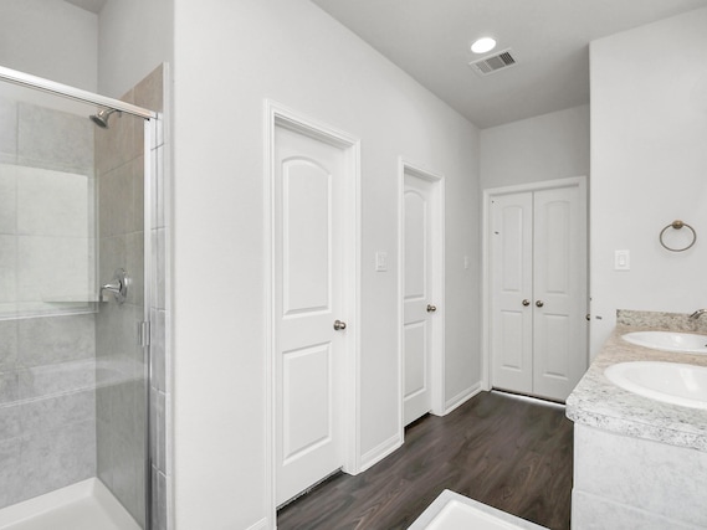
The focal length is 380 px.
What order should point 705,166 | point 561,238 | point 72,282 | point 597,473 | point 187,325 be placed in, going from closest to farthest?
point 597,473 → point 187,325 → point 72,282 → point 705,166 → point 561,238

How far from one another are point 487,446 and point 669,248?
1718 mm

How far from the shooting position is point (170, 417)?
4.79ft

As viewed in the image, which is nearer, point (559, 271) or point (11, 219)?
point (11, 219)

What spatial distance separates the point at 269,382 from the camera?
1.77 meters

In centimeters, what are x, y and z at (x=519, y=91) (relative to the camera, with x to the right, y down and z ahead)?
(136, -142, 311)

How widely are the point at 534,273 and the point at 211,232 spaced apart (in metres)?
3.19

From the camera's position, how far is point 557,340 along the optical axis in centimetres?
358

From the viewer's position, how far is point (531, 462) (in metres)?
2.46

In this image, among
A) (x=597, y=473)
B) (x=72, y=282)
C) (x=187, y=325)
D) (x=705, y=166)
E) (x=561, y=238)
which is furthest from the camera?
(x=561, y=238)

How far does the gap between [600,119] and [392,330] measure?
1.91m

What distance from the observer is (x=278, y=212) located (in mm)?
1984

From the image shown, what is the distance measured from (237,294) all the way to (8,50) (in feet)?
5.49

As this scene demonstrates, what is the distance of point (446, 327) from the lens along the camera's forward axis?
332 cm

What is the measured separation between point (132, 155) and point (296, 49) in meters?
0.97

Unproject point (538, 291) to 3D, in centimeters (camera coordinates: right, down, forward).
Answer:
(179, 25, 368)

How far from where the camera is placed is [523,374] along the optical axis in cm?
378

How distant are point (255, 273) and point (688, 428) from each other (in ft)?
4.97

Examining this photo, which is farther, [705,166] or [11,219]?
[705,166]

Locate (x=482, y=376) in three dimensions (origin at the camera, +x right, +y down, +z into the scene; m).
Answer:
(1.34, 1.16, 3.93)

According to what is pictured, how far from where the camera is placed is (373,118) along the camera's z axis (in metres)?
2.47

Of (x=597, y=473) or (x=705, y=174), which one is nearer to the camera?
(x=597, y=473)

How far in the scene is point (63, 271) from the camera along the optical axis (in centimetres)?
173
